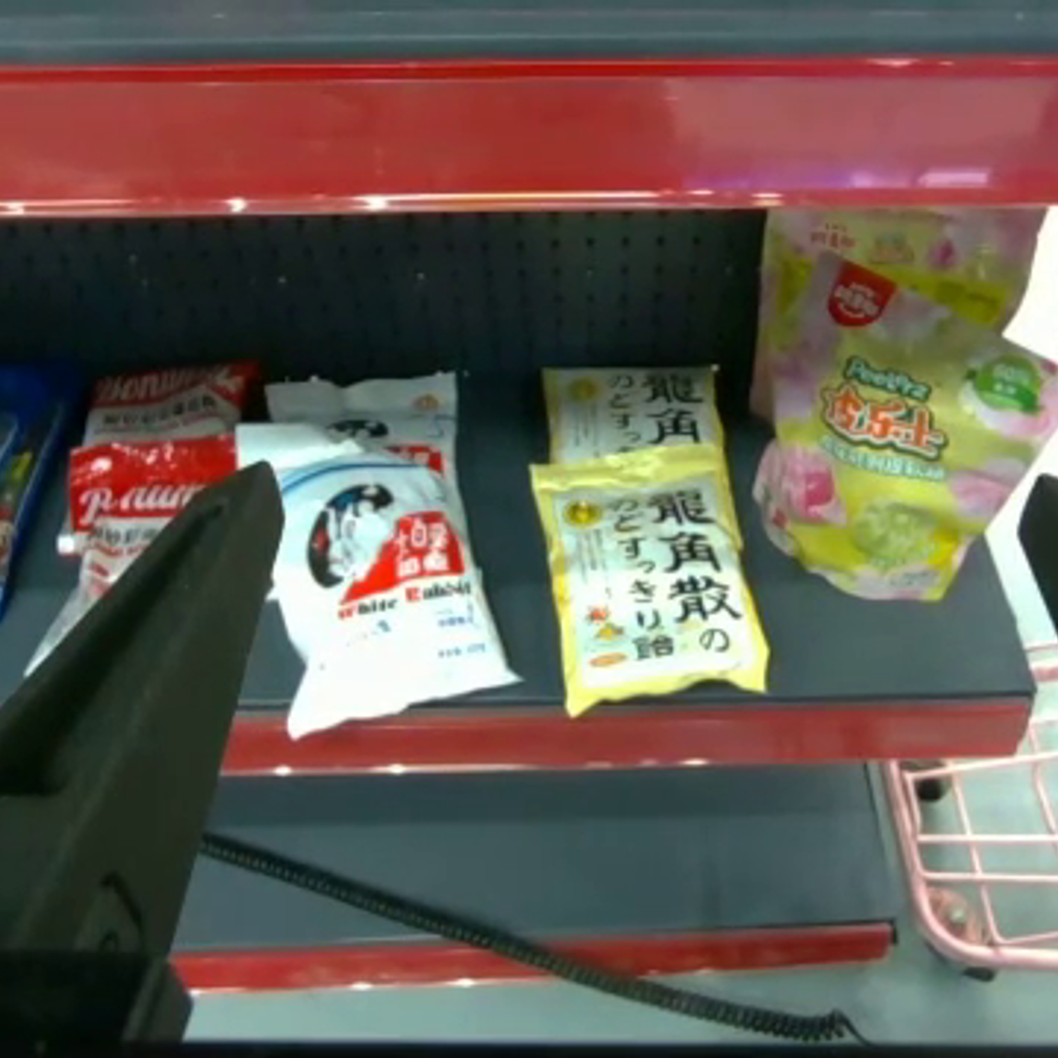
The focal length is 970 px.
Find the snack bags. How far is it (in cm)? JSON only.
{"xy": [648, 574], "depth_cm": 61.7}
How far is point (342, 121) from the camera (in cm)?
25.9
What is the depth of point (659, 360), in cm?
74.2
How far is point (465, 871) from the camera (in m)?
0.902
